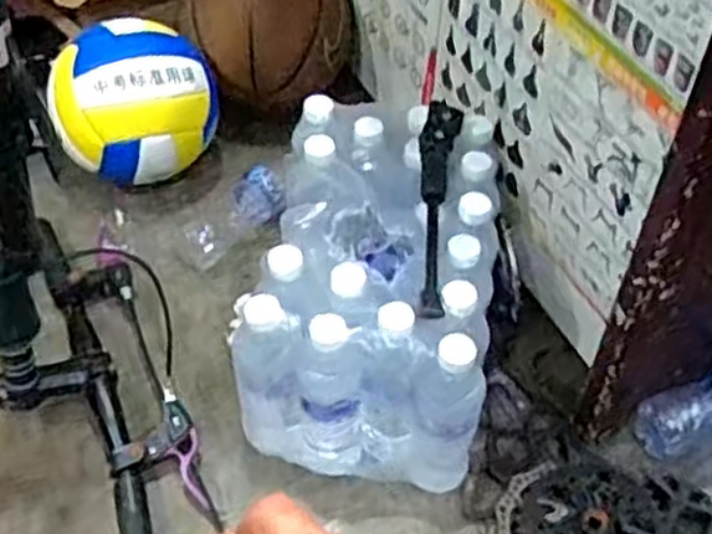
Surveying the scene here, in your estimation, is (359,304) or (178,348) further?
(178,348)

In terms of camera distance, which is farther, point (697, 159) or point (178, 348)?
point (178, 348)

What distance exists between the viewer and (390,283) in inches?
33.39

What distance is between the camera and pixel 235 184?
1181 mm

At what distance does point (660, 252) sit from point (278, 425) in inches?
15.80

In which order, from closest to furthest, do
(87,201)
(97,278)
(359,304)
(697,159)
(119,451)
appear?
1. (697,159)
2. (359,304)
3. (119,451)
4. (97,278)
5. (87,201)

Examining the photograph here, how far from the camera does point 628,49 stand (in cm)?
76.6

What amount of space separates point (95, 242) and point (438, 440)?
52.5cm

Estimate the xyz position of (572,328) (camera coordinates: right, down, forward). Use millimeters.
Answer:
(247, 70, 1026)

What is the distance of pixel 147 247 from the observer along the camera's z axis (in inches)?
46.15

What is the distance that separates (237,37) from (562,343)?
57.0cm

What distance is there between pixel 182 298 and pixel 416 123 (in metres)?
0.36

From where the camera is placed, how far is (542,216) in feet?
3.28

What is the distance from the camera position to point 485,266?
2.931 feet

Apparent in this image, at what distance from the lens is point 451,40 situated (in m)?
1.05

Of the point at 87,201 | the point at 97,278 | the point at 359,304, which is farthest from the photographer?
the point at 87,201

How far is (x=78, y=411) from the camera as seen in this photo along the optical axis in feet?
3.25

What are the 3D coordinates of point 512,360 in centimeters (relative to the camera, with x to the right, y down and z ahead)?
(18.0, 10.8, 103.5)

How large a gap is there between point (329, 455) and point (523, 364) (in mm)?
261

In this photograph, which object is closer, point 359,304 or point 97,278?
point 359,304

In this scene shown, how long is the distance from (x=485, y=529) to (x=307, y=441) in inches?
7.80

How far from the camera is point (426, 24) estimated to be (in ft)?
3.58

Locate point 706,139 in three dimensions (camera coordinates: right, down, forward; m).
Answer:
(0.249, -0.091, 0.636)
